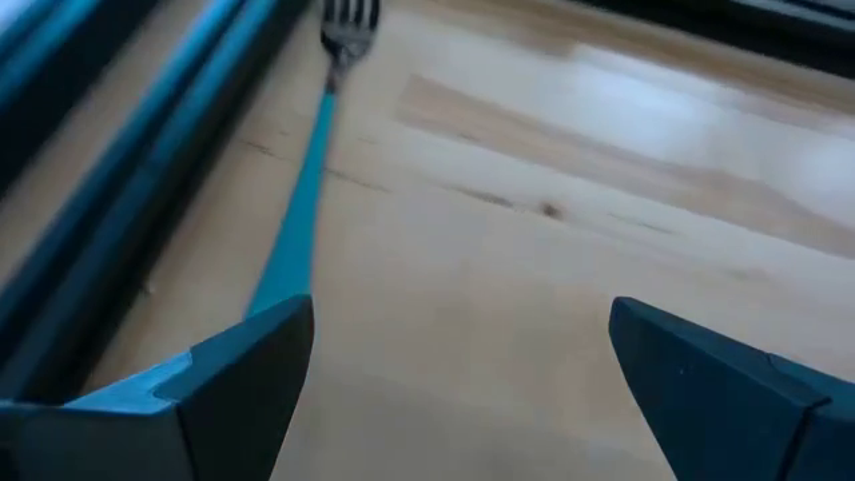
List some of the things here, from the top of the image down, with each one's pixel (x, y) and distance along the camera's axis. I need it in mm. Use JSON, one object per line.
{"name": "fork with teal handle", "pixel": [349, 27], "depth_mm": 176}
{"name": "black metal rail", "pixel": [51, 55], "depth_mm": 140}
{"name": "black metal rail", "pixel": [62, 310], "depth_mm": 117}

